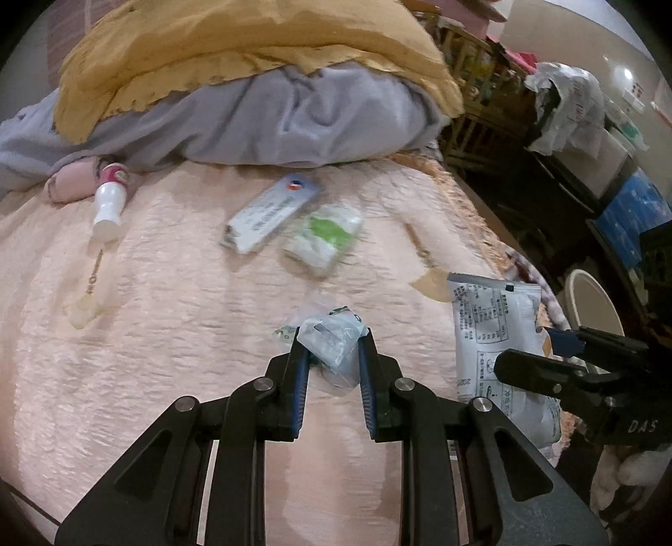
the spot at (308, 257) depth: 24.0 centimeters
the spot at (185, 113) depth: 23.5 centimeters
the spot at (338, 449) depth: 15.3 centimeters
the spot at (416, 421) depth: 6.2 centimeters
